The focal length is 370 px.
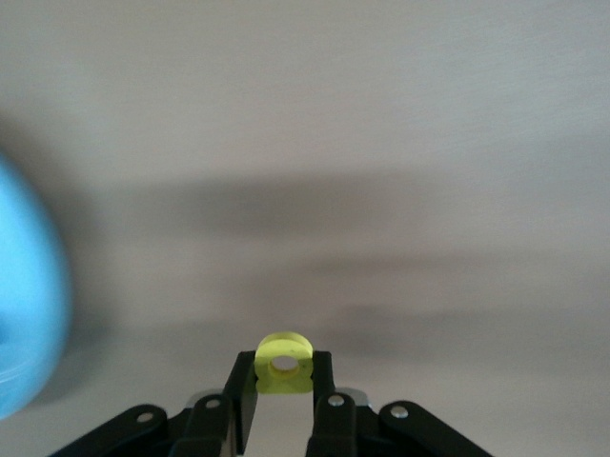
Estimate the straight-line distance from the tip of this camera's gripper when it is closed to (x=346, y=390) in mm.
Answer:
38

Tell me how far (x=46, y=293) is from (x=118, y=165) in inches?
3.20

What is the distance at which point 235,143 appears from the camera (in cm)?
17.8

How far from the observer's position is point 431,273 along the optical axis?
0.178m

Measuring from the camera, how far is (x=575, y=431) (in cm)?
18.6

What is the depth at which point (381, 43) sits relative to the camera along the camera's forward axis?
0.515ft

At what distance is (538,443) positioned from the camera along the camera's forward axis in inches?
7.51

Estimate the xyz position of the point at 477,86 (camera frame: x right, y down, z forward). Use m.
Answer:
(0.072, -0.062, 0.155)

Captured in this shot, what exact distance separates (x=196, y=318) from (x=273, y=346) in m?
0.075

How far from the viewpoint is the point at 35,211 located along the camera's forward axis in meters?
0.189

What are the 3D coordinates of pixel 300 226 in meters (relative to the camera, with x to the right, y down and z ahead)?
(-0.004, -0.003, 0.183)

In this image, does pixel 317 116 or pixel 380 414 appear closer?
pixel 380 414

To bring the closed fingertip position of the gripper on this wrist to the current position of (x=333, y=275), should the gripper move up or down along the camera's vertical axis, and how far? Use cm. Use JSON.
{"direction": "up", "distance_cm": 4.1}

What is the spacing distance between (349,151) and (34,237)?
16.9 cm

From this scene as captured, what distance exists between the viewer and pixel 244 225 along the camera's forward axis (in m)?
0.188

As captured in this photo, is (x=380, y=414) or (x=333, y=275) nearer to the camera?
(x=380, y=414)

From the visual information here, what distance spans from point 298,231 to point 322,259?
1.8 cm

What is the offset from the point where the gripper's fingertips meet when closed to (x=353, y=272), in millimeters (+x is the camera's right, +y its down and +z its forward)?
(33, -42, 20)

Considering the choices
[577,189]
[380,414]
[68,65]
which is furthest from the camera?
[68,65]

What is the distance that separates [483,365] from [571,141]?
0.112 metres

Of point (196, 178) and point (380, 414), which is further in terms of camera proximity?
point (196, 178)

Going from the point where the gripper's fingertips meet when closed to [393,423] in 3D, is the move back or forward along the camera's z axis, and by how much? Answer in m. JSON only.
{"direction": "back", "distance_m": 0.060}

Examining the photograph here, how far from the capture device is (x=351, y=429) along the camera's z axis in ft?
0.325

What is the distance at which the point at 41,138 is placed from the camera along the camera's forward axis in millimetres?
193

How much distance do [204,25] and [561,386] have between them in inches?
9.58

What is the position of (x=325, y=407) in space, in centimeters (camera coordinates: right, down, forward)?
(0.5, 5.4, 11.4)

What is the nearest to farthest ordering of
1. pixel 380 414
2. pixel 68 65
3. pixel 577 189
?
pixel 380 414 < pixel 577 189 < pixel 68 65
